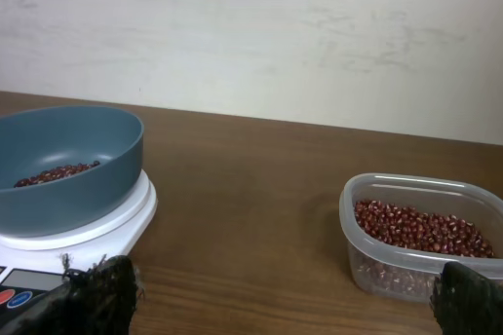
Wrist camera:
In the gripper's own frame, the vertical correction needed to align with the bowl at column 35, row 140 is 2.1 in down.
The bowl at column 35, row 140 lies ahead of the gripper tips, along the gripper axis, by 9.7 in.
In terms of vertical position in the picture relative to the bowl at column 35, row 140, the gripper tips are further down.
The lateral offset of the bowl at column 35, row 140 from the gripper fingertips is 11.1 in to the left.
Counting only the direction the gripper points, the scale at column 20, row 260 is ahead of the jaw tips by 5.2 in.
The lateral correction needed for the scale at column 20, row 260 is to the left.
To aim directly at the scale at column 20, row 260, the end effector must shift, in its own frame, down.
